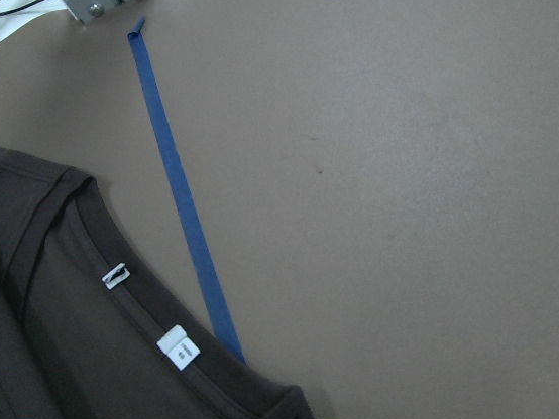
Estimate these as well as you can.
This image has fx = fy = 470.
how far away is point (104, 16) from the camera in this shot Roughly 335 millimetres.
How far are point (65, 280) and point (423, 55) from each other? Roughly 233 millimetres.
I'd like to know how much farther point (423, 55) is than point (367, 289) from where the camera is. Roughly 47 millimetres.
Is the camera more than 90 millimetres away from point (327, 341)? Yep.
Camera-to-point (65, 280) range? Roughly 253 millimetres.
Can you measure point (549, 101) to point (104, 16)? Roughly 292 millimetres.
Relative to the camera, is point (454, 368) farther off than point (549, 101)? Nope.
Any idea how far point (454, 368) is from point (327, 341)? Roughly 54 millimetres.
